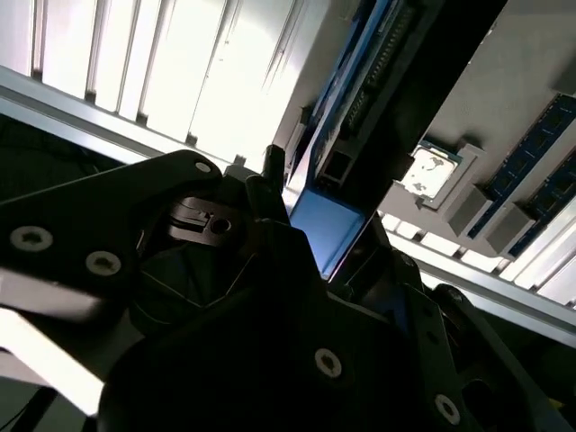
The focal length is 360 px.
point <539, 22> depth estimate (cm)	21.3
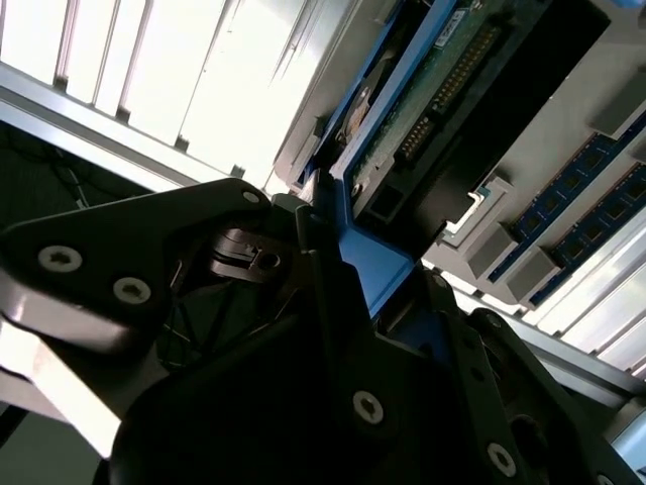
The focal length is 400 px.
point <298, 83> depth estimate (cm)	23.8
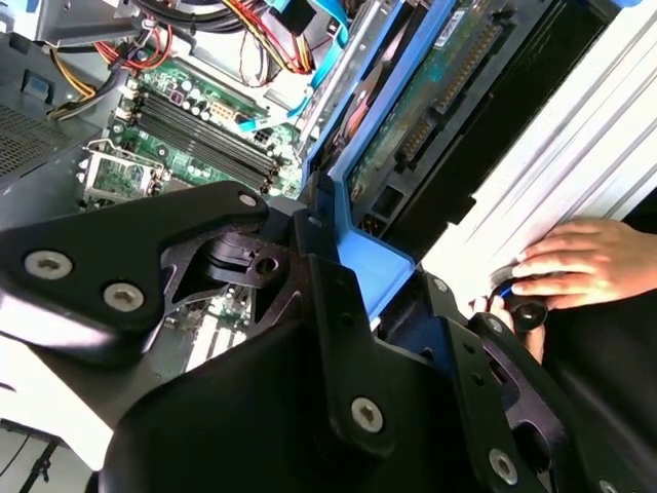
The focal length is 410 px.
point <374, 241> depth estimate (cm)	12.7
